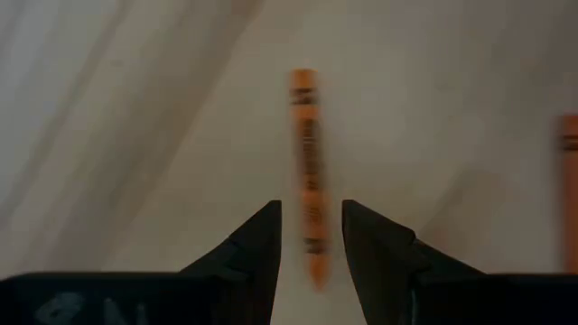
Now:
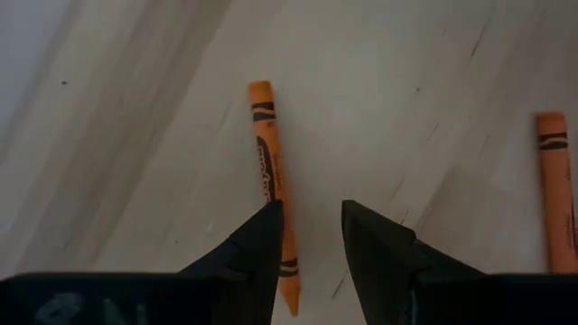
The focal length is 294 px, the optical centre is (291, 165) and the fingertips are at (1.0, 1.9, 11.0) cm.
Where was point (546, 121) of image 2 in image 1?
[571, 122]
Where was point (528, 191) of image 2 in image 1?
[548, 191]
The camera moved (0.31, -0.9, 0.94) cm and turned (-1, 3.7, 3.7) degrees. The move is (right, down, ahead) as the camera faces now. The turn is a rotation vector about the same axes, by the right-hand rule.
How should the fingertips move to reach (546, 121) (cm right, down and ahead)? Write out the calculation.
Match in image 1: (571, 122)
Lens distortion: small
With the camera's turn undone = (571, 122) rotated by (1, -3.7, -3.7) degrees = (534, 103)
Parallax in y = 103 - 121 = -18 px
Pixels from centre = 103 - 165 = -62 px
Depth = (focal length * move down - pixels from centre * move ahead) / parallax = (294 * (-0.9) - (-62) * 0.94) / (-18) = (-264.6 - (-58.28)) / (-18) = -206.32 / (-18) = 11.5 cm
Right of the camera ~ 10.2 cm
Down from the camera ~ -1.7 cm
Offset = (right, down, depth) - fingertips = (10.2, -1.7, 11.5) - (1.0, 1.9, 11.0) = (9.2, -3.6, 0.5) cm
Would the fingertips close on that exact spot? no
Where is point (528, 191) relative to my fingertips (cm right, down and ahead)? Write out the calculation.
Match in image 1: (548, 191)
Lens distortion: small
With the camera's turn undone = (548, 191) rotated by (1, -3.7, -3.7) degrees = (517, 169)
Parallax in y = 169 - 191 = -22 px
Pixels from centre = 169 - 165 = 4 px
Depth = (focal length * move down - pixels from centre * move ahead) / parallax = (294 * (-0.9) - 4 * 0.94) / (-22) = (-264.6 - 3.76) / (-22) = -268.36 / (-22) = 12.2 cm
Right of the camera ~ 10.0 cm
Down from the camera ~ 1.1 cm
Offset = (right, down, depth) - fingertips = (10.0, 1.1, 12.2) - (1.0, 1.9, 11.0) = (9.0, -0.8, 1.2) cm
Would the fingertips close on that exact spot? no
